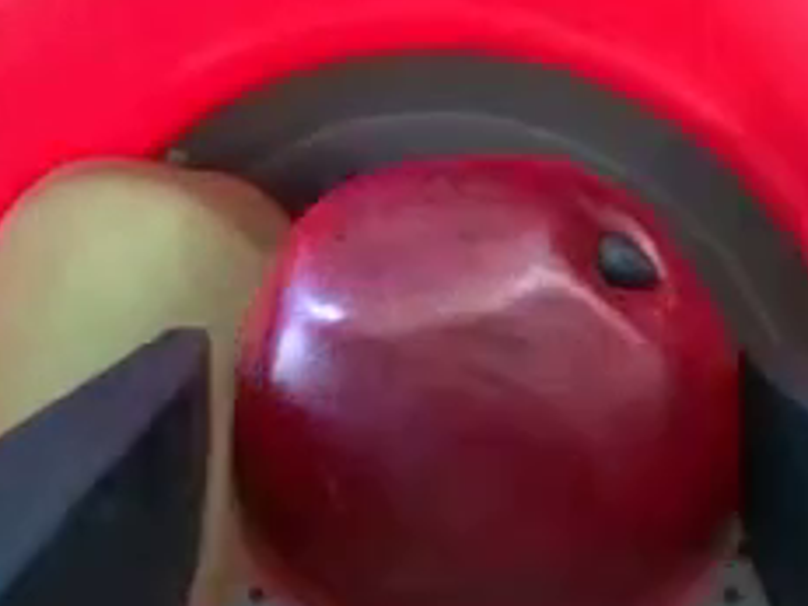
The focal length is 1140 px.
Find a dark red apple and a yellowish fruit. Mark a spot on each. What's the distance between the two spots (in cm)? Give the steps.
Dark red apple: at (491, 432), depth ≈ 9.6 cm
Yellowish fruit: at (131, 246), depth ≈ 16.1 cm
Offset in the image plane ≈ 4.5 cm
Depth offset = 16.1 - 9.6 = 6.5 cm
Total distance = √(offset in the image plane² + depth offset²) = √(4.5² + 6.5²) = 7.9 cm
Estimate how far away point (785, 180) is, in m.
0.153
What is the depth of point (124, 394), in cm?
8.8
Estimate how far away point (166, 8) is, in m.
0.168
